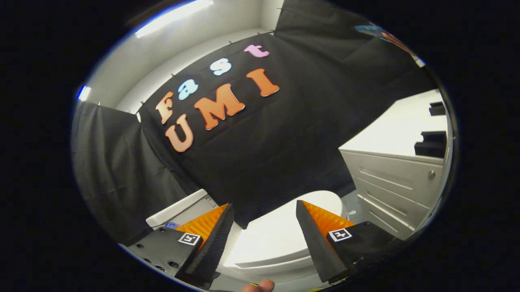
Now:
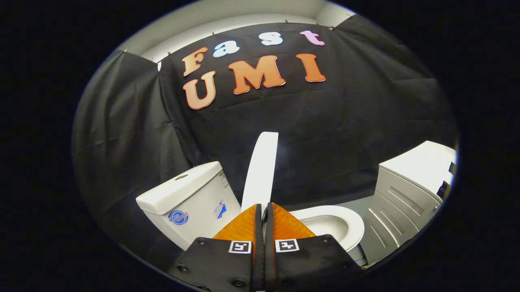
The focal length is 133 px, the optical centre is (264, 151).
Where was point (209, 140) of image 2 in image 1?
[202, 173]
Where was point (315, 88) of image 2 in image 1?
[272, 100]
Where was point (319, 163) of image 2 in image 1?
[305, 166]
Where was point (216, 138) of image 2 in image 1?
[207, 170]
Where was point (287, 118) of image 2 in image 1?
[257, 137]
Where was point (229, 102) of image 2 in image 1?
[206, 138]
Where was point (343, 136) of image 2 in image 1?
[315, 134]
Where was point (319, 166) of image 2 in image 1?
[306, 169]
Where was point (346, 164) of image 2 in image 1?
[332, 159]
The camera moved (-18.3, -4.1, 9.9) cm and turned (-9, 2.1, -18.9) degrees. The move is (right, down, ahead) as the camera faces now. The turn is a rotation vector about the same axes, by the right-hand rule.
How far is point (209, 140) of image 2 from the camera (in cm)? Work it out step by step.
Same point in image 1: (202, 173)
Lens distortion: too large to triangulate
Depth by eye ≈ 102.0 cm
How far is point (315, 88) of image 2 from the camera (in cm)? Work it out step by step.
Same point in image 1: (272, 100)
Lens distortion: too large to triangulate
Depth by eye ≈ 83.0 cm
